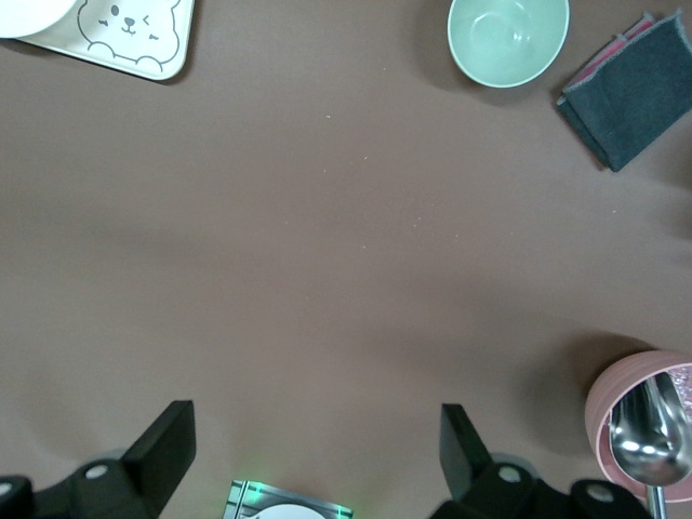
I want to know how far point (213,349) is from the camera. 587 millimeters
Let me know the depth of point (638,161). 500 millimeters
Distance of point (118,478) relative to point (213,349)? 505 millimeters
